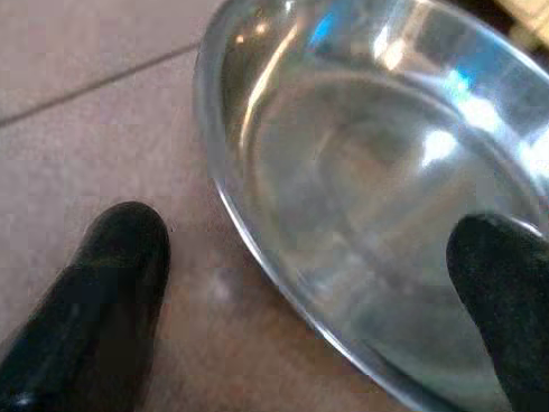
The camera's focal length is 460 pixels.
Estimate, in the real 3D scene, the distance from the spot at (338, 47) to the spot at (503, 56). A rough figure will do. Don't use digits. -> seven centimetres
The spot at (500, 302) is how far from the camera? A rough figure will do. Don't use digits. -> eight centimetres
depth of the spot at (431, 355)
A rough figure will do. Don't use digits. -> eleven centimetres
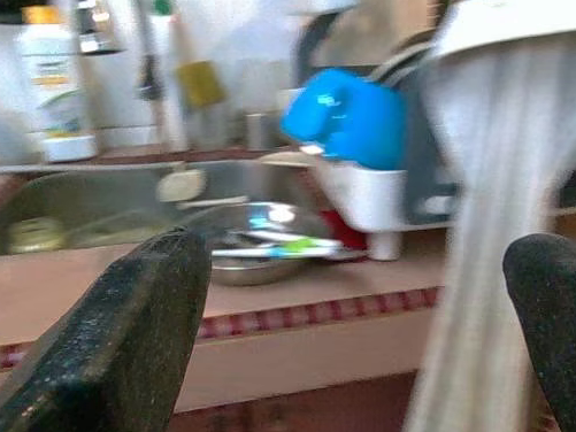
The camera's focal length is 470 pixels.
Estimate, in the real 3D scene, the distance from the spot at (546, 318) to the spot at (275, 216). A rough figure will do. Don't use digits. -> thirty-seven centimetres
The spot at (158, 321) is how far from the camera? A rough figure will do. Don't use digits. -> seven centimetres
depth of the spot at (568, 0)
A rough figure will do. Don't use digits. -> twenty-six centimetres
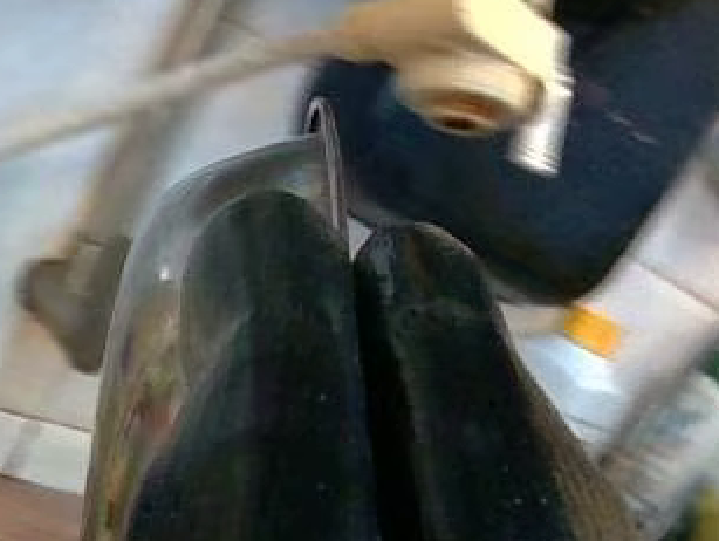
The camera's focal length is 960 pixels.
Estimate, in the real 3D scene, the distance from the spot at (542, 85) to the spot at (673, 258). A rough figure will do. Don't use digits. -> forty-four centimetres
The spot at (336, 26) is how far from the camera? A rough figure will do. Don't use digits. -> thirty-three centimetres
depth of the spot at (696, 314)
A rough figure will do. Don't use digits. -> seventy-six centimetres
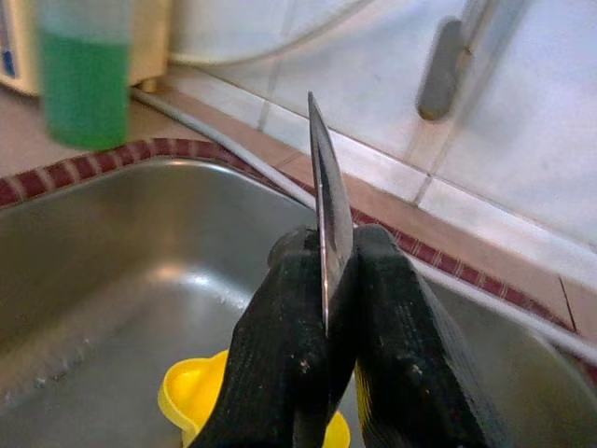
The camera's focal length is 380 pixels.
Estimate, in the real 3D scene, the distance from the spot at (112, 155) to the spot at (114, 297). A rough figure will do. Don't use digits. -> thirteen centimetres
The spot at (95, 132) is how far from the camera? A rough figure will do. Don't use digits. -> twenty-eight centimetres
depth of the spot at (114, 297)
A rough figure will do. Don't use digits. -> thirty-four centimetres
